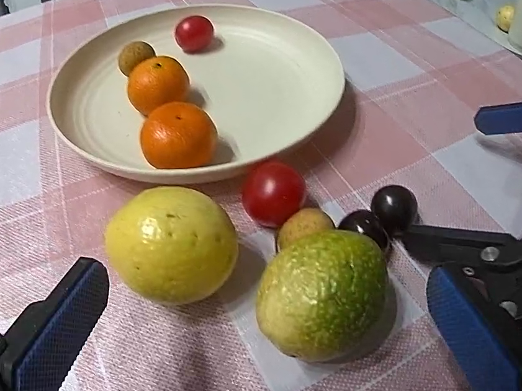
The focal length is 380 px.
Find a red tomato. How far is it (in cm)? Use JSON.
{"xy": [195, 34], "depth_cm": 28.2}
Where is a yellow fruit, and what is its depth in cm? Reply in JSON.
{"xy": [172, 245], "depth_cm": 12.6}
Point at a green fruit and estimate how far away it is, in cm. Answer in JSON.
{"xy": [322, 294], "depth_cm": 11.4}
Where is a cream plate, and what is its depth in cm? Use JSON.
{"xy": [277, 85], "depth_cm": 26.5}
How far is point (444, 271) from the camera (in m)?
0.100
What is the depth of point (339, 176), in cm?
21.0
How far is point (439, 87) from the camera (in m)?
0.281
